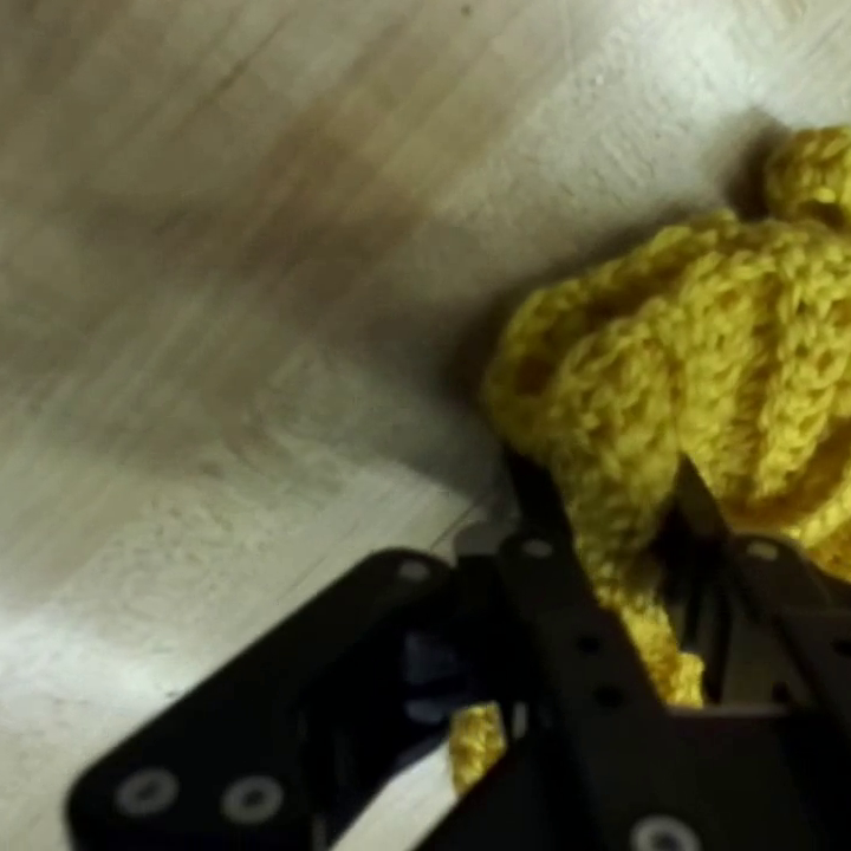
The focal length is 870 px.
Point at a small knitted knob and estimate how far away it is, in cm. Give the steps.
Position in the image: (830, 179)
Edge pixels: (829, 128), (829, 225)
Size in the image = 225 - 128 = 97 px
True size ≈ 1.7 cm
Depth = focal length × true size / size in the image = 870 × 1.7 / 97 = 15.2 cm
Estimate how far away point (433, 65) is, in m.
0.133
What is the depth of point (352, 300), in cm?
14.5
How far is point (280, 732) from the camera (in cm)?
9.0
